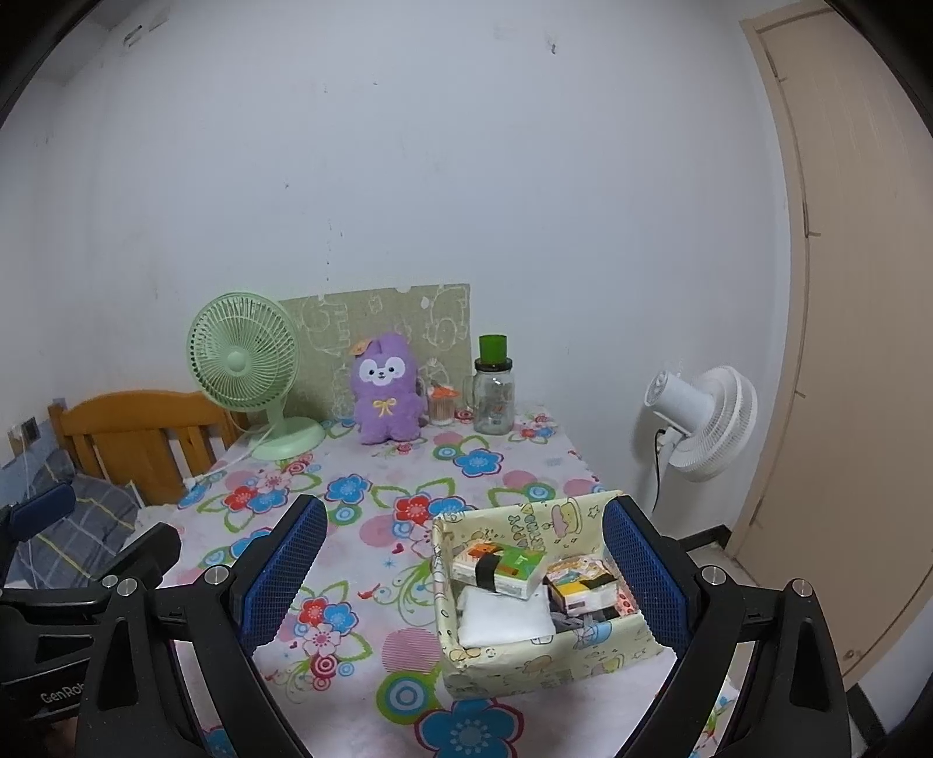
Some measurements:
<question>Loading items starting from the right side of the image, is the purple plush toy loaded after or before the white floor fan near [711, 414]?
(A) after (B) before</question>
<answer>A</answer>
<question>In standard image pixel coordinates, would the check x(the white floor fan near [711, 414]) < x(the purple plush toy) pass?
(A) yes (B) no</question>
<answer>B</answer>
<question>Measuring sideways from the green desk fan near [241, 338], which edge of the frame, right or left, could a ruler reach only in the longest distance?
(A) right (B) left</question>
<answer>A</answer>
<question>For someone behind the camera facing the same way, is the green desk fan near [241, 338] on their left-hand side?
(A) yes (B) no</question>
<answer>A</answer>
